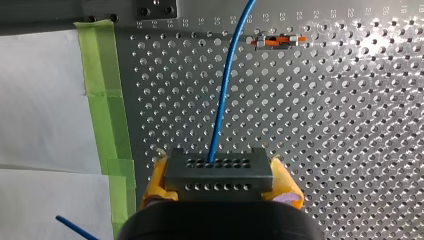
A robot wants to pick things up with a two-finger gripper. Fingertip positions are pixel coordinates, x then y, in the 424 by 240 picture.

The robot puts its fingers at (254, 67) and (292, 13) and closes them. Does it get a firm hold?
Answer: Yes

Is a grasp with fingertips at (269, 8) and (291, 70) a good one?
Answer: Yes

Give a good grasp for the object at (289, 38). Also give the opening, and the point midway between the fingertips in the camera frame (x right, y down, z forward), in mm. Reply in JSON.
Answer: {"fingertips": [[269, 59], [272, 20]], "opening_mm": 31, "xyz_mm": [47, -73, 249]}

